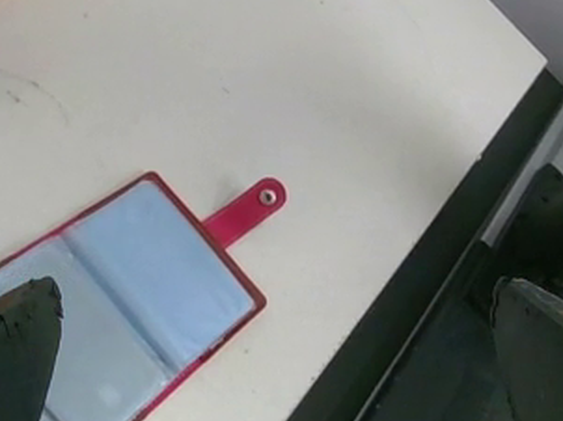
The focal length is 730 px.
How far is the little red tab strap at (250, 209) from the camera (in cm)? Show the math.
True size ~ 5.3 cm
Edges: (211, 237), (283, 186)
Size in the image = sqrt((283 - 211)**2 + (237 - 186)**2) = 88 px
Depth = focal length * true size / size in the image = 730 * 5.3 / 88 = 44.0 cm
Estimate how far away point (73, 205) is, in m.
0.393
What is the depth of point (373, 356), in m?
0.453
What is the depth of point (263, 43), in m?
0.534
